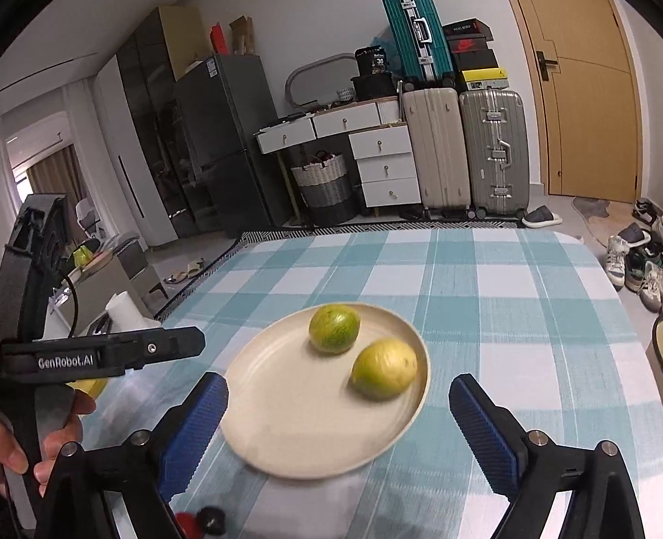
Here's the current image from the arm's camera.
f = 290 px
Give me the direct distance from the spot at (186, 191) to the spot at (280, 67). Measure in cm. 161 centimeters
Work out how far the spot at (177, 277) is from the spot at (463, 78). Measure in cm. 257 centimeters
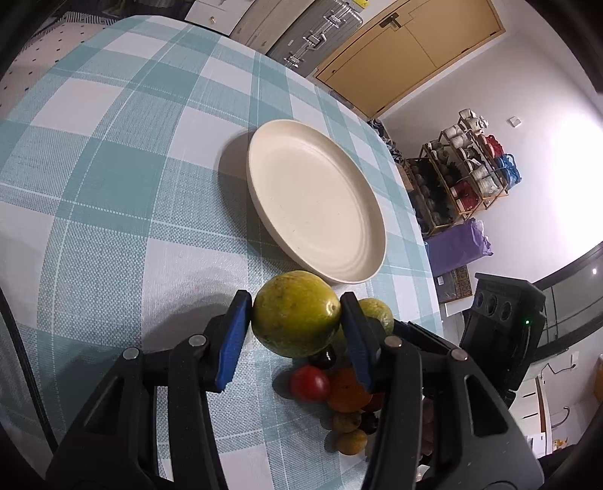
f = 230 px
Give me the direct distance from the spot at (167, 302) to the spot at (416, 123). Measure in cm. 306 centimeters
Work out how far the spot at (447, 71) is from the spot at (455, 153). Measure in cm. 174 centimeters
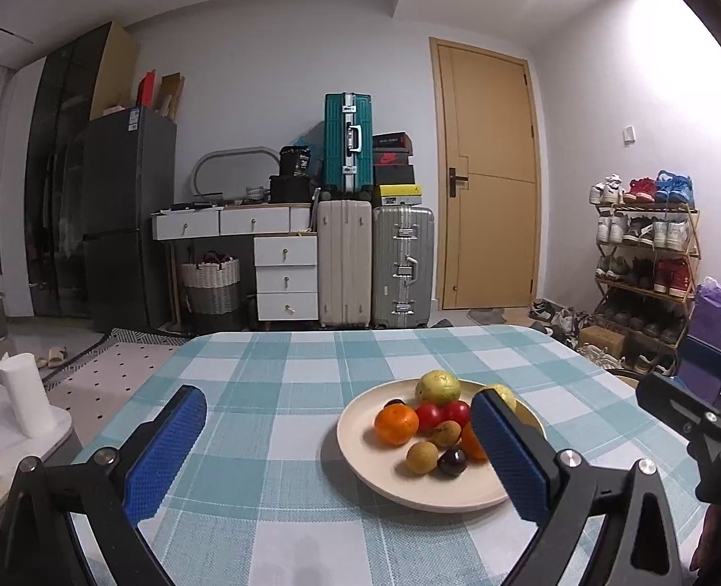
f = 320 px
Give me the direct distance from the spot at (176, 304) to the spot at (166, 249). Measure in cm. 45 centimeters
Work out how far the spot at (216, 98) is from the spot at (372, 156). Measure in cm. 150 centimeters
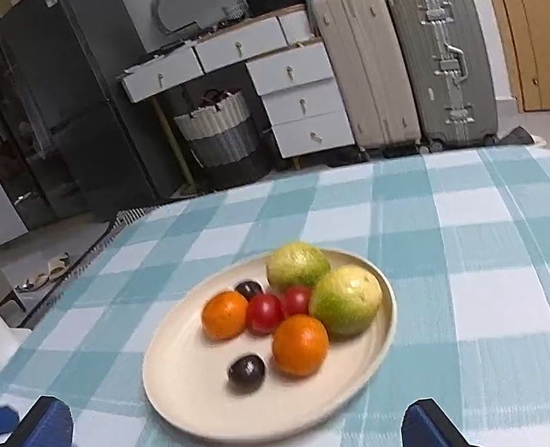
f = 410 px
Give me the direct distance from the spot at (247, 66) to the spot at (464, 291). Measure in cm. 199 centimeters
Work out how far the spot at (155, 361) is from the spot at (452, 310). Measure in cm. 24 centimeters
